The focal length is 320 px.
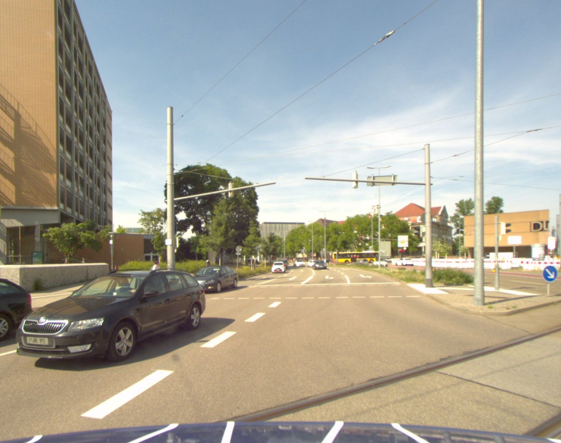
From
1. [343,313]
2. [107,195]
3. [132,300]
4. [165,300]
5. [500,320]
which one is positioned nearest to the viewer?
[132,300]

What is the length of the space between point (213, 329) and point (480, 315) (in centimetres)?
769

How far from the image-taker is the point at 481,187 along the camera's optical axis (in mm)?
10434

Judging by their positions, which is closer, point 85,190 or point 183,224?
point 85,190

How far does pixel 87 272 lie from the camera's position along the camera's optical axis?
22.3 metres

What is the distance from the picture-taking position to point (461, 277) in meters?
20.4

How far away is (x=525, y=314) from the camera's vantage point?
34.0ft

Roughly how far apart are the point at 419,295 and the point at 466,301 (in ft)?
8.95

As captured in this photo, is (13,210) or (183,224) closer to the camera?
(13,210)

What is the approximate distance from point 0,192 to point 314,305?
37.6 metres

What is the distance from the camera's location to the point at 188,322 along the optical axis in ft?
23.0

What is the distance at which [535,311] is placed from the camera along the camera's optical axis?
11071mm

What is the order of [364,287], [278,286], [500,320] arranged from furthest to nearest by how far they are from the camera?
1. [278,286]
2. [364,287]
3. [500,320]

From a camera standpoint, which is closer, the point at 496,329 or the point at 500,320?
the point at 496,329

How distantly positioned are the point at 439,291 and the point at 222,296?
1146 cm

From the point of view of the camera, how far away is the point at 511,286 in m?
22.5

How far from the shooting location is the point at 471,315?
9919 millimetres

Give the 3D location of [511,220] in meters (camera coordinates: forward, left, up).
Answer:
(50.99, -31.52, -0.37)

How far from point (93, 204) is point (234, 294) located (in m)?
48.4

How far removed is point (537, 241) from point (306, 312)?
164 ft

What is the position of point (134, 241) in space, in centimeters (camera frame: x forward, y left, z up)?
(4041, 1965, -259)

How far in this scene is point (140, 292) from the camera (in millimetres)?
6005

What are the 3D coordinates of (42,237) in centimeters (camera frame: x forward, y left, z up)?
(3579, 2966, -175)
